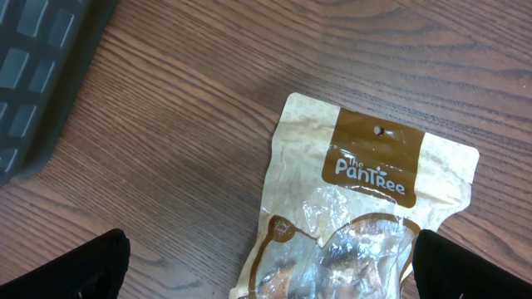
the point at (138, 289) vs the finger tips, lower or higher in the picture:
Lower
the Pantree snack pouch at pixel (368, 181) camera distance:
7.8 inches
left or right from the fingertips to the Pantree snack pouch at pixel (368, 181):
Right
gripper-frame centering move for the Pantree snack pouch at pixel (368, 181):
Right: 3.0 inches, then down: 1.4 inches
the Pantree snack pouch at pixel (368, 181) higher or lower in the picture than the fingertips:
Higher
